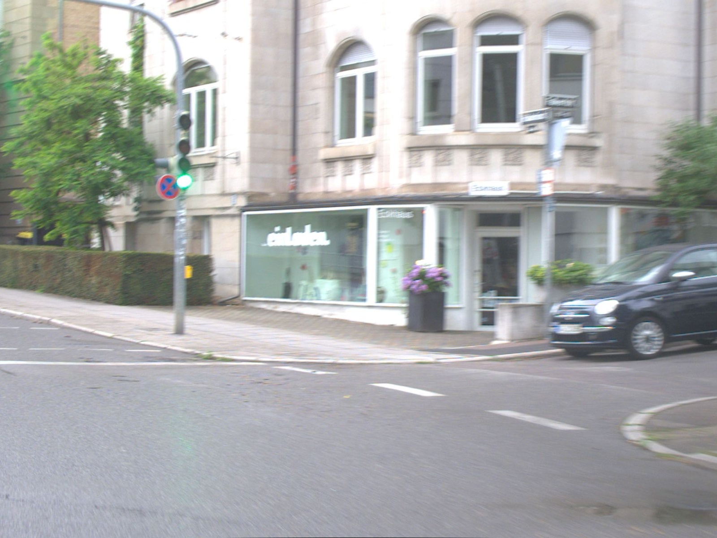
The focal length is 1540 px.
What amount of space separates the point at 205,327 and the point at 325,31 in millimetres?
8352

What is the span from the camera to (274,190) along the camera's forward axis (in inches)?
1288

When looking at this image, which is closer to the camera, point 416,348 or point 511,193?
point 416,348

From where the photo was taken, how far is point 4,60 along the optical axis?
4658 centimetres

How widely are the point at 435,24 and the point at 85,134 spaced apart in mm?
11691

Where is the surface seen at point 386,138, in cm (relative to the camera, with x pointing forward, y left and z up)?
(3058, -55, 258)

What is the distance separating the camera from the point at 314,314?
3045 centimetres

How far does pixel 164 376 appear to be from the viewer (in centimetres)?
1887

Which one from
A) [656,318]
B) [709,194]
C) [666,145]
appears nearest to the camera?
[656,318]

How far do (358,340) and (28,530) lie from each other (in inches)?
675

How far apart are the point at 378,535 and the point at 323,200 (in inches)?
964

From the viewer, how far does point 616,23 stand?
27.9 meters

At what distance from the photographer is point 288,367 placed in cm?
2097

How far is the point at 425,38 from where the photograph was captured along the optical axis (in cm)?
2882

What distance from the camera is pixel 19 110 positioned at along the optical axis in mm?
43823

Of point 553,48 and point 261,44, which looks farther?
point 261,44

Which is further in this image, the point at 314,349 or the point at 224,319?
the point at 224,319

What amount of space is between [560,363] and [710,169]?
670cm

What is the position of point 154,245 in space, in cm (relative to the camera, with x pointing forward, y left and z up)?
(3693, 491, 57)

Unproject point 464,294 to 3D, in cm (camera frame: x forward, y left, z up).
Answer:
(2777, -192, -46)

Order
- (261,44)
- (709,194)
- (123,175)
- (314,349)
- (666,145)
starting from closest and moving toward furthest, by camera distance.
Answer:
(314,349)
(709,194)
(666,145)
(261,44)
(123,175)

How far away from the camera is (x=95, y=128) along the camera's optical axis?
34512mm

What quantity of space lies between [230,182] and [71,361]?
1326 cm
